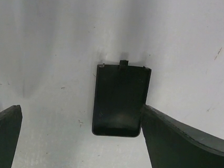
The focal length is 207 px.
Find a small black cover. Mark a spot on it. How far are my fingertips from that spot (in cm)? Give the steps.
Where the fingertips would meet: pixel (80, 109), depth ≈ 14.9 cm
Small black cover: pixel (121, 99), depth ≈ 15.8 cm
Forward = object depth - fingertip depth = 15.8 - 14.9 = 0.9 cm
Right of the fingertips ≈ 3.1 cm
Down from the fingertips ≈ -0.7 cm
Straight-line distance = √(forward² + right² + down²) = √(0.9² + 3.1² + (-0.7)²) = 3.3 cm
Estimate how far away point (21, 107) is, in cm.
16.1
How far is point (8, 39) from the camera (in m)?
0.144
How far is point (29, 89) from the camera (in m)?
0.156
